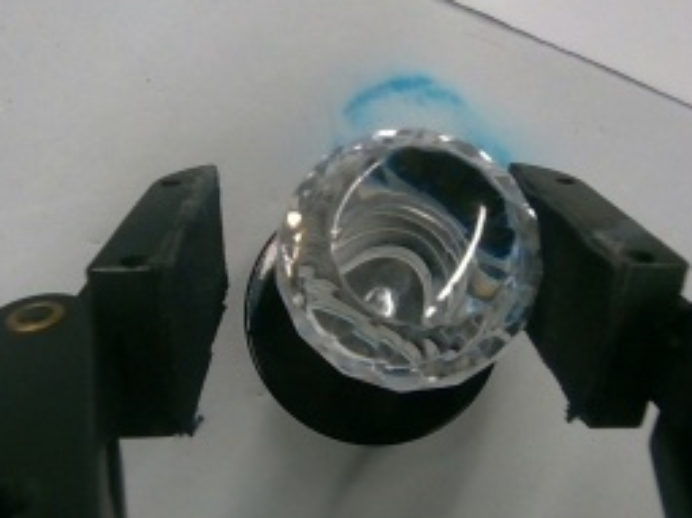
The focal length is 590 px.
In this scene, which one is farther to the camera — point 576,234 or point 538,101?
point 538,101

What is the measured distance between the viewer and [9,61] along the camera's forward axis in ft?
0.502

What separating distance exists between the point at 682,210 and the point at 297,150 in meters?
0.099

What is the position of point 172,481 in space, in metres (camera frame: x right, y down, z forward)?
(-0.039, 0.050, 0.132)

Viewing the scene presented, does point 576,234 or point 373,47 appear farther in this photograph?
point 373,47

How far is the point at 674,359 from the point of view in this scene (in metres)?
0.077

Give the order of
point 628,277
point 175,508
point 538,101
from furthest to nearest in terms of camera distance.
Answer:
point 538,101
point 175,508
point 628,277

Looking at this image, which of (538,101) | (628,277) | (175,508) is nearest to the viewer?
(628,277)

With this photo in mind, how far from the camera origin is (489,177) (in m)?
0.085

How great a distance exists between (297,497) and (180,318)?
0.068 meters

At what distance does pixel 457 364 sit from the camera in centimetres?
8.4

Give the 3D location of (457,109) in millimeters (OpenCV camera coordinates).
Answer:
(29, -39, 154)

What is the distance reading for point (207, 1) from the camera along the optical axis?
15.9 centimetres

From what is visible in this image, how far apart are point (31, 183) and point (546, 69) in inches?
5.41

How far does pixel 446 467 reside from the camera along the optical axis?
5.31 inches

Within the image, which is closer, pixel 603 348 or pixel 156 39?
pixel 603 348

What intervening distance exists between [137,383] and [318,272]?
0.096 ft

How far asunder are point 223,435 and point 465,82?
0.108 metres

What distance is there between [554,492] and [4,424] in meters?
0.118

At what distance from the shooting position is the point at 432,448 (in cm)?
13.6

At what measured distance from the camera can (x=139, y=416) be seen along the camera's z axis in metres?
0.082

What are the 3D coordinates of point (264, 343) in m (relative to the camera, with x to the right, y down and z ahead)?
(-0.016, 0.017, 0.117)

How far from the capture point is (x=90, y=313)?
75 millimetres
